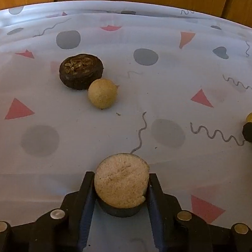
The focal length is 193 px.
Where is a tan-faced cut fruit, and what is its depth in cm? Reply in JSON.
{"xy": [121, 181], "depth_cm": 10.1}
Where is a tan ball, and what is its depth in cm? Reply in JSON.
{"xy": [102, 93], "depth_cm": 15.6}
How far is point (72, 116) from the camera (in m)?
0.155
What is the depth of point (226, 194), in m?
0.123
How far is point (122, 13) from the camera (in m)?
0.326
